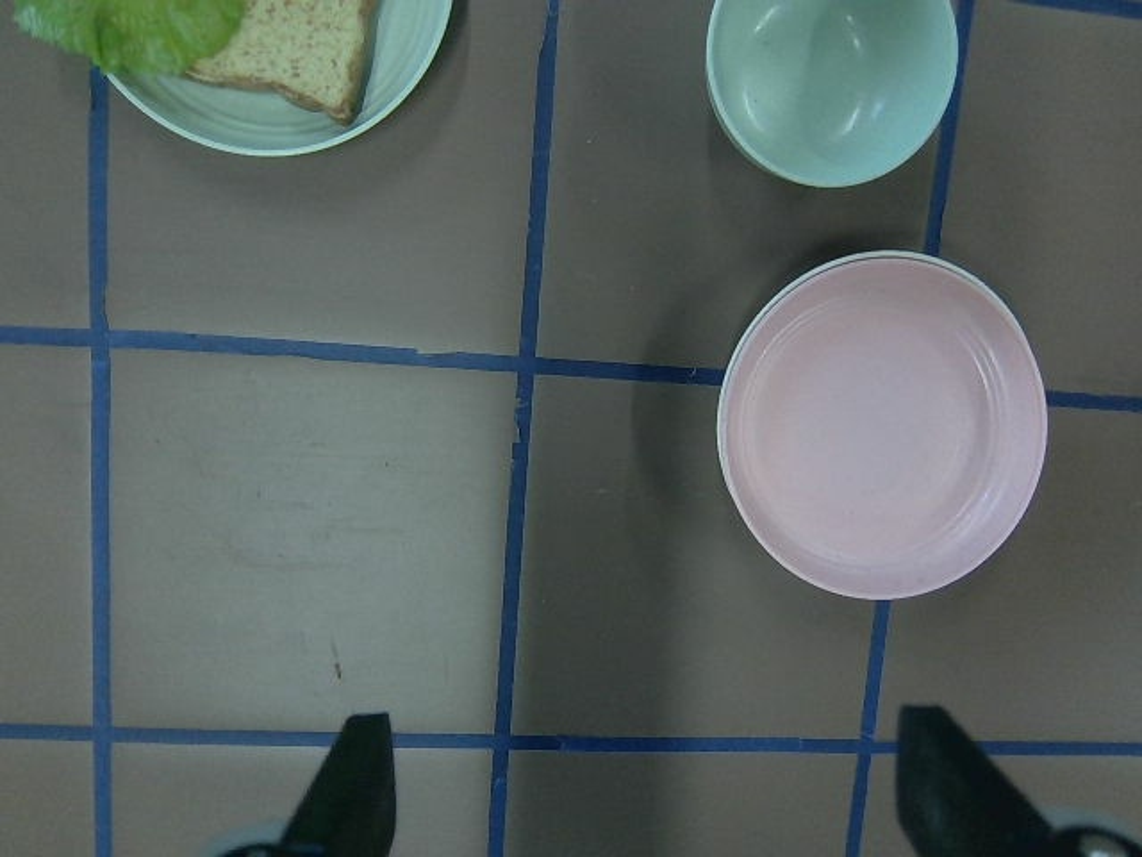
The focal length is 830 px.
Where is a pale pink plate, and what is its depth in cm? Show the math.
Pixel: (882, 409)
Endpoints: (807, 274), (958, 577)
Size in the image = √((958 - 807)² + (577 - 274)²) = 339 px
Real size ≈ 20.7 cm
Depth = focal length · real size / size in the image = 830 · 20.7 / 339 = 50.7 cm
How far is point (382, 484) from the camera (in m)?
0.50
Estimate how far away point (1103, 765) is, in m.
0.57
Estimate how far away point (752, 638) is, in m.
0.53
